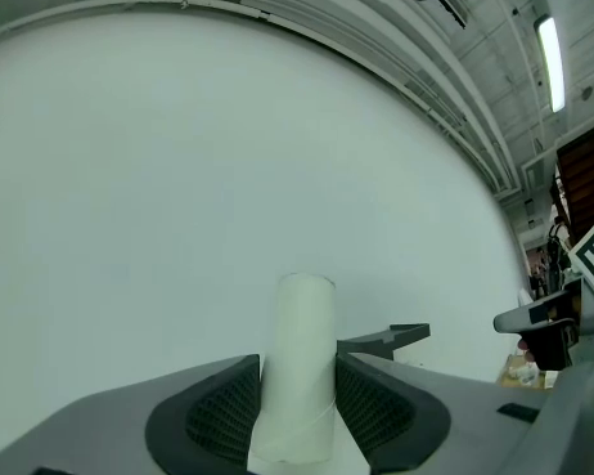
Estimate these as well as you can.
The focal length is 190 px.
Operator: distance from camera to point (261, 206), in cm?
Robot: Approx. 33.9 centimeters
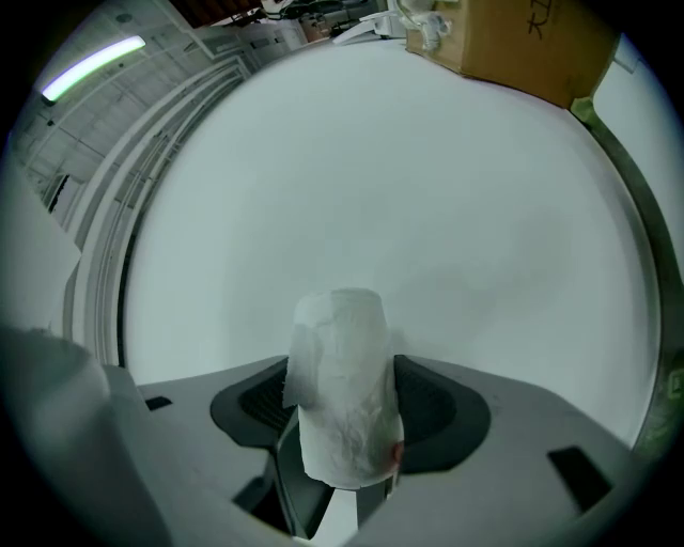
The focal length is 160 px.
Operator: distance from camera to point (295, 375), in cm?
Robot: Approx. 9.0 centimeters
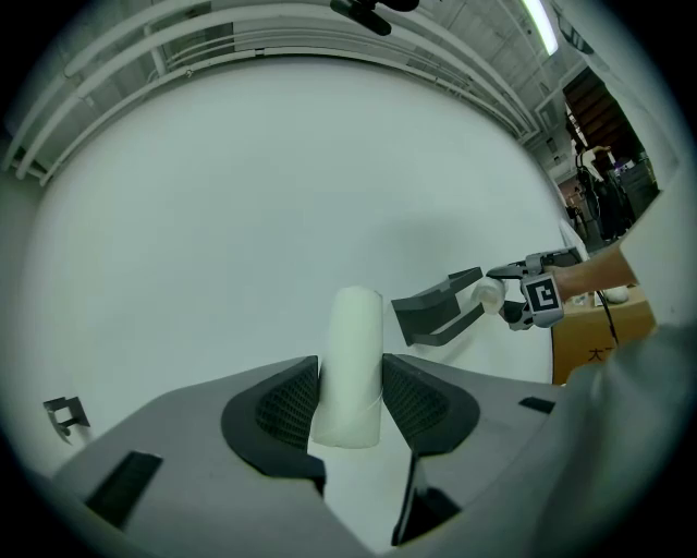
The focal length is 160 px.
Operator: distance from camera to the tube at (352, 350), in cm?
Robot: Approx. 9.6 centimeters
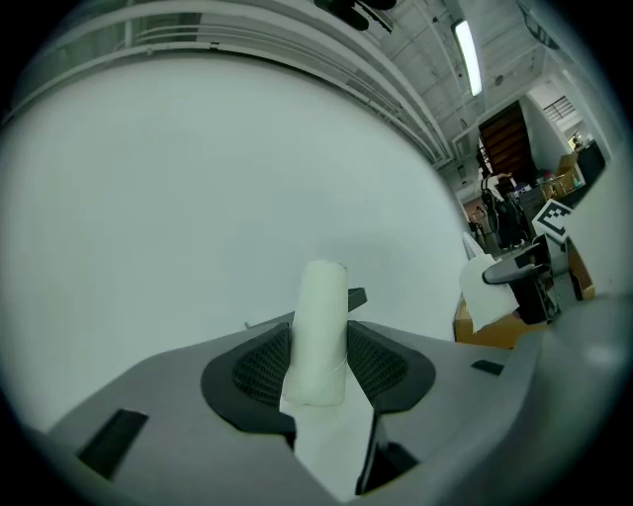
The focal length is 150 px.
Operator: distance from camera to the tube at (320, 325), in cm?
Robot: Approx. 10.7 centimeters
